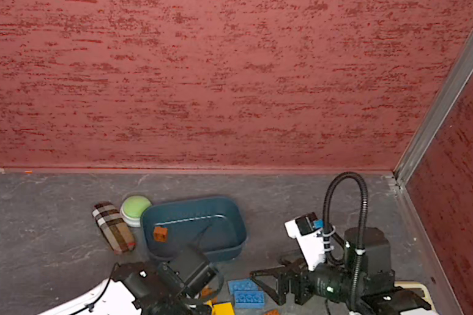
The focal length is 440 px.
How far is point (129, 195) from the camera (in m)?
1.187
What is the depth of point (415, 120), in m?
1.157
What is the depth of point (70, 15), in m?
0.932
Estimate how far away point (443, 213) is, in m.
1.118
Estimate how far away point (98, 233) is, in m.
1.100
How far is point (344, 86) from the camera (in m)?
1.069
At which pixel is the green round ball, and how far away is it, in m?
(131, 210), 1.122 m
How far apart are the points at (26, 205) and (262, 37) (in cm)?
71.7
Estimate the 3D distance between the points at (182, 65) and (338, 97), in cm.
39.9
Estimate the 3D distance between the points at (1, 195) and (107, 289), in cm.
76.2
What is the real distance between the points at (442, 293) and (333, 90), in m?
0.554
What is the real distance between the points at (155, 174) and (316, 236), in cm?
61.3
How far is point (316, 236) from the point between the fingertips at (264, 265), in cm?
12.9
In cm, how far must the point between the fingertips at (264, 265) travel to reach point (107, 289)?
38.1
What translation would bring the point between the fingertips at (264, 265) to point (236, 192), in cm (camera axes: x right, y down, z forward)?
0.1, -15.5, 37.3
